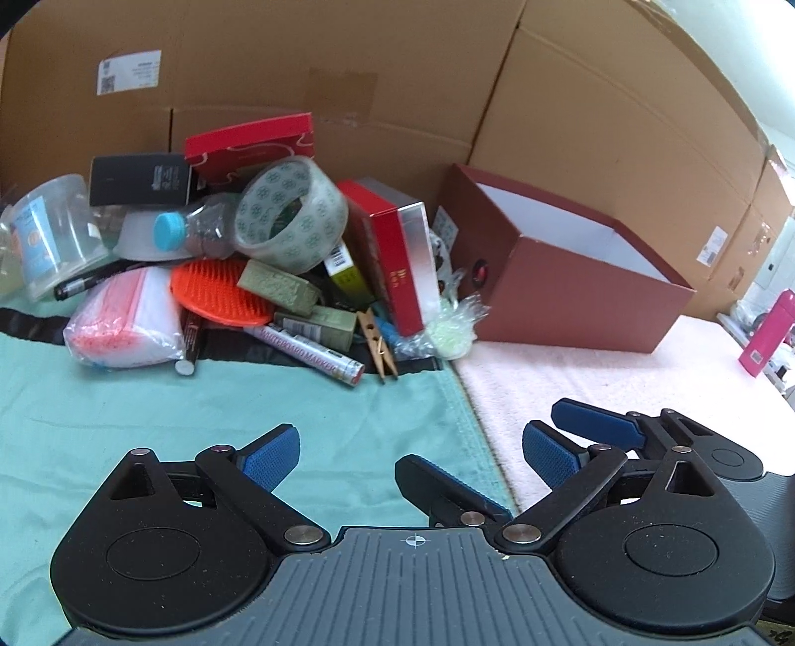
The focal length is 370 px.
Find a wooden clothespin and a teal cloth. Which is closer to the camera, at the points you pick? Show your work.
Wooden clothespin: pixel (376, 343), depth ≈ 26.5 cm
Teal cloth: pixel (148, 413), depth ≈ 17.8 cm
Comparison: 17.8 < 26.5
Closer: teal cloth
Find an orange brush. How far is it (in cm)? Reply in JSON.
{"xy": [218, 288], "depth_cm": 25.1}
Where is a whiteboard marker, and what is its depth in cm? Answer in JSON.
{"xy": [313, 350], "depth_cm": 24.4}
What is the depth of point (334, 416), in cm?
22.4
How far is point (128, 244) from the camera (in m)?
0.246
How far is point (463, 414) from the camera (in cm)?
25.0
